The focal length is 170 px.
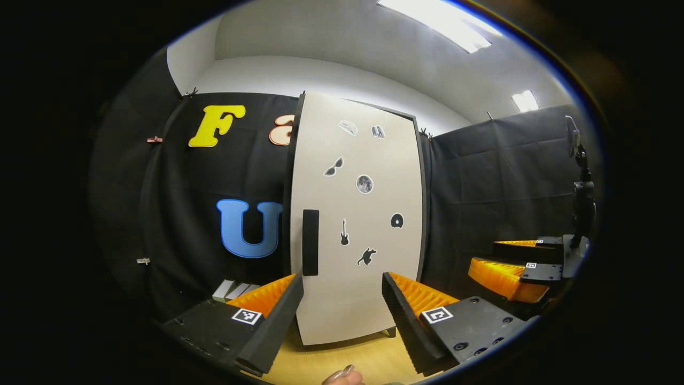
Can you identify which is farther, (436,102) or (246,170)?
(436,102)

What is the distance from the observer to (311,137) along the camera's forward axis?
407mm

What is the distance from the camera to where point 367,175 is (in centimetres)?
42.6

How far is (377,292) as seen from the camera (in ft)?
1.279

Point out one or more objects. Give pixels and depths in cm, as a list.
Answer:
- dark handle (311, 241): 34.9 cm

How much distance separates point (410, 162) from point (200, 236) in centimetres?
94.3

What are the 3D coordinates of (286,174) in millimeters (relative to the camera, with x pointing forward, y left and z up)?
(381, 126, 55)

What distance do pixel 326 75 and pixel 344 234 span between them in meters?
1.277

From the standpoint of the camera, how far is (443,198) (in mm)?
1073

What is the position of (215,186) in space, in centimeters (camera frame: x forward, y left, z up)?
(65.2, 59.7, 4.3)

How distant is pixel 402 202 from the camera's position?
438mm

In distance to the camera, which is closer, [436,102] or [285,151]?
[285,151]

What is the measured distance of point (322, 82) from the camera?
968 millimetres

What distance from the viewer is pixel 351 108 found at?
44.5 centimetres

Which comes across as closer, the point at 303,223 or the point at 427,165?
the point at 303,223

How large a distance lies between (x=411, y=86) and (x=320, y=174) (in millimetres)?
1593

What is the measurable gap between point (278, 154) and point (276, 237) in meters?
0.461

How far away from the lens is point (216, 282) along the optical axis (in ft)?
1.878
